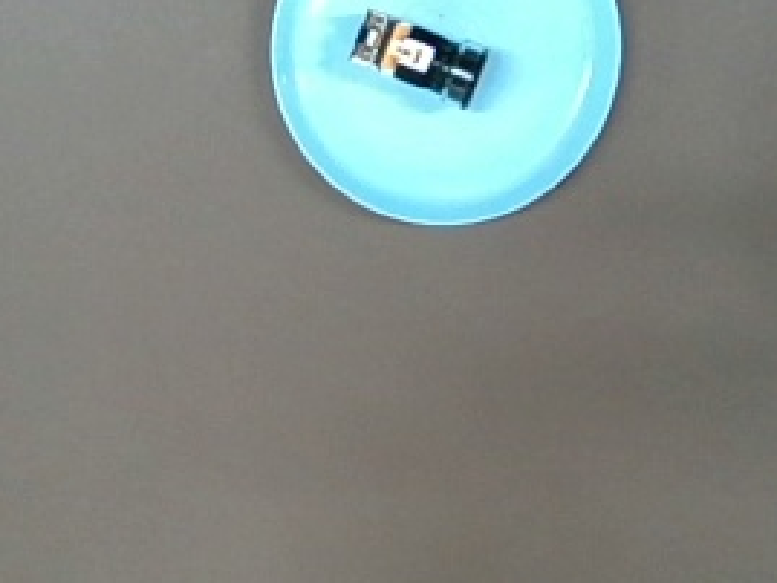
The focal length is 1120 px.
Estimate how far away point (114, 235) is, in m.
0.63
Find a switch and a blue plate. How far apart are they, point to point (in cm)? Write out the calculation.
Switch: at (423, 56), depth ≈ 57.0 cm
Blue plate: at (521, 148), depth ≈ 61.3 cm
Gap across the image ≈ 7.1 cm
Depth gap = 61.3 − 57.0 = 4.3 cm
Total distance = √(gap across the image² + depth gap²) = √(7.1² + 4.3²) = 8.3 cm
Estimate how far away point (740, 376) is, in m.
0.64
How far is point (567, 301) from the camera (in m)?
0.63
